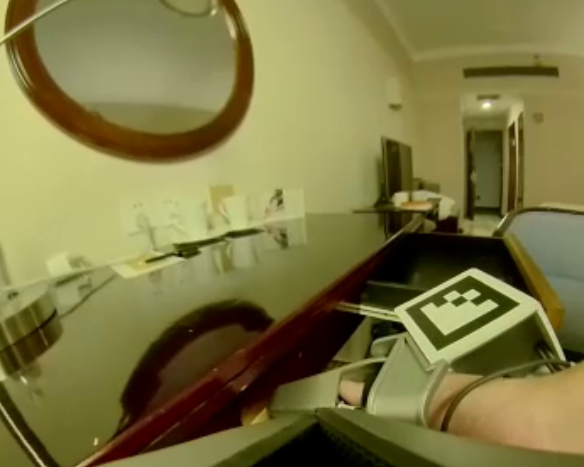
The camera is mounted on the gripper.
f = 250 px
nearest pick (pixel (442,359), pixel (518,110)) ... Pixel (442,359)
pixel (500,318) vs pixel (146,190) closest ... Pixel (500,318)
pixel (457,156) distance from viewpoint ... 3.47 meters
camera-to-pixel (442,340) distance ... 0.11 meters
pixel (290,242) range from camera ... 0.54 meters
spatial distance pixel (500,318) to pixel (518,110) ... 5.00 meters
est. distance pixel (442,340) to pixel (457,156) ... 4.33 meters
pixel (146,190) ↔ pixel (290,242) distance ... 0.43 meters
